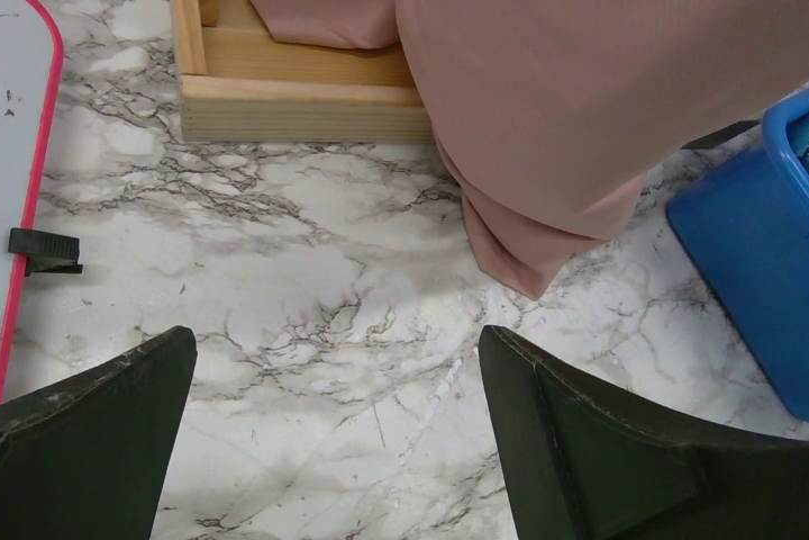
In the photo, does the small black clip seen at <52, 250> appear to the left of the hand?
Options: No | Yes
Yes
After a 18 centimetres push forward along its pointing axis, is the end effector still shy of the small black clip seen at <52, 250>?
Options: No | Yes
No
